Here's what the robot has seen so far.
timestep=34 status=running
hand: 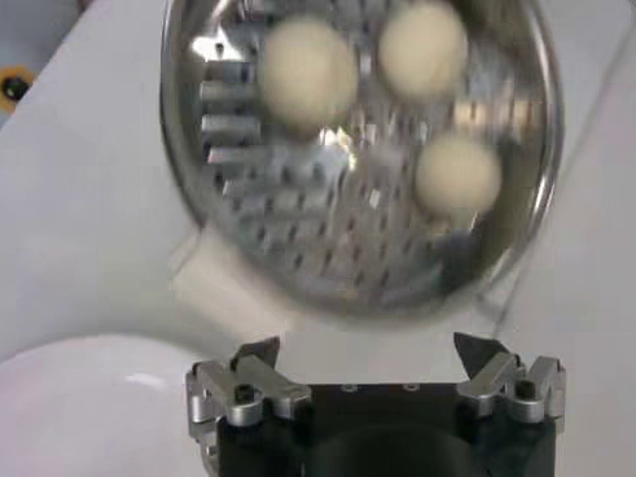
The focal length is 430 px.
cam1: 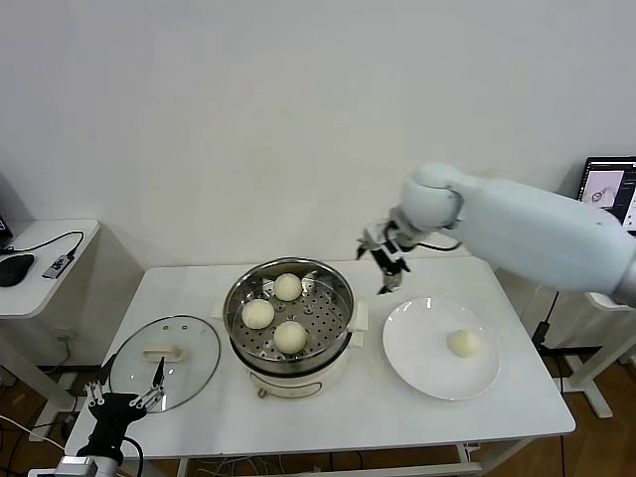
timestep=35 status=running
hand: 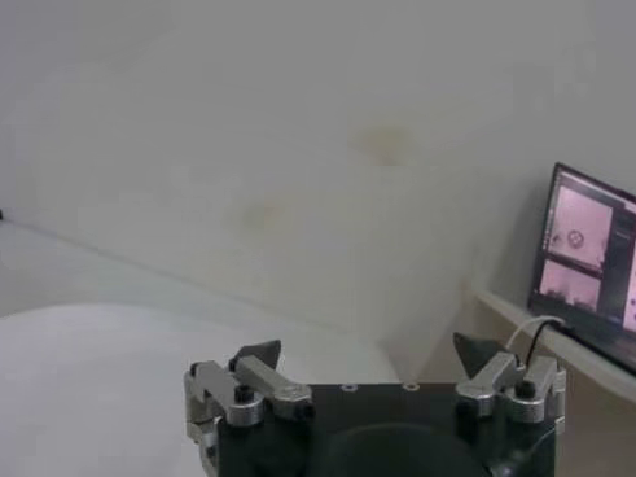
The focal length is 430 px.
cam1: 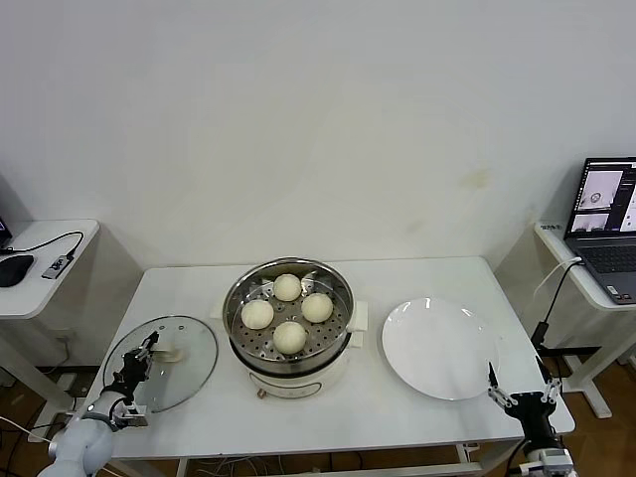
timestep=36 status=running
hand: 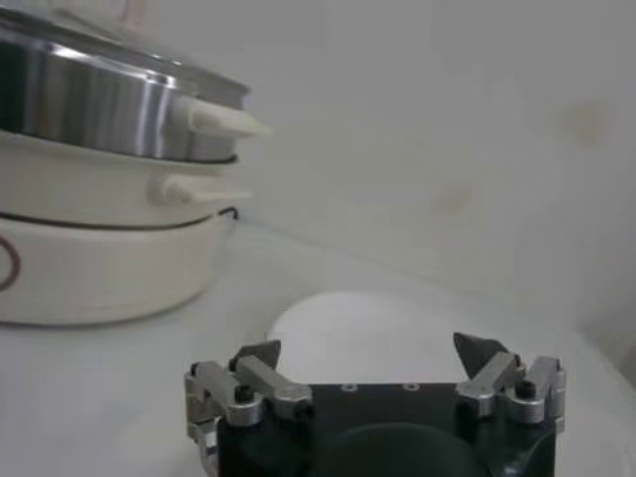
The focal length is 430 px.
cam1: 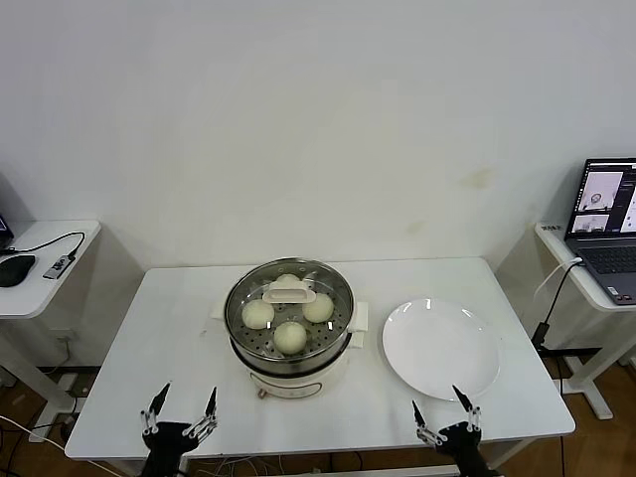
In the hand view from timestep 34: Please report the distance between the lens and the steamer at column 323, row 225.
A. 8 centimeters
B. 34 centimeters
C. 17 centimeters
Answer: B
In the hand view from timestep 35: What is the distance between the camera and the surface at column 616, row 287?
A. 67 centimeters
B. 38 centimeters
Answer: A
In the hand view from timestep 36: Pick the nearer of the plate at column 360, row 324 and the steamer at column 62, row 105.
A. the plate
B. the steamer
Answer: B
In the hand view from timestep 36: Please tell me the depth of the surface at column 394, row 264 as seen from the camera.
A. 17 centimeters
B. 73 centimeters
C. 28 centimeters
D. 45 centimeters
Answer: B
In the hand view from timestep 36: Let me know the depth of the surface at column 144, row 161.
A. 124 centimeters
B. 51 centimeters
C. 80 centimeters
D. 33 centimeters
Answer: D
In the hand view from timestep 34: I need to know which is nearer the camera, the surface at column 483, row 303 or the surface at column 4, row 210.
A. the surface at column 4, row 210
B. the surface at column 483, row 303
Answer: A
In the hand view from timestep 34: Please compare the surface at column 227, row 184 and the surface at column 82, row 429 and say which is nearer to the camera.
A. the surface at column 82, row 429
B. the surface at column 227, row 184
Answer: B
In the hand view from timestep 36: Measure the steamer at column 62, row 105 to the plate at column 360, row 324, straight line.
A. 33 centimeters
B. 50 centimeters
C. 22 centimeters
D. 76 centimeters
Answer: A
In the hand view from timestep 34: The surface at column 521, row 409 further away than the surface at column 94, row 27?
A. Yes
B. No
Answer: B
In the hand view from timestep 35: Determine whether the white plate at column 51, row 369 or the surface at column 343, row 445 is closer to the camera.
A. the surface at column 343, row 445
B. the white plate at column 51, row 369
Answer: A
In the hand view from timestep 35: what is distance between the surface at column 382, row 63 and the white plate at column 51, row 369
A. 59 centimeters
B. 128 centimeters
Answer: A
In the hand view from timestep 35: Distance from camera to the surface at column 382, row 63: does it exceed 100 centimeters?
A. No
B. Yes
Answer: A
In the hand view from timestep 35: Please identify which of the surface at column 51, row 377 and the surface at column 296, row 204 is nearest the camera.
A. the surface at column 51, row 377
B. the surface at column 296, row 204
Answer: A
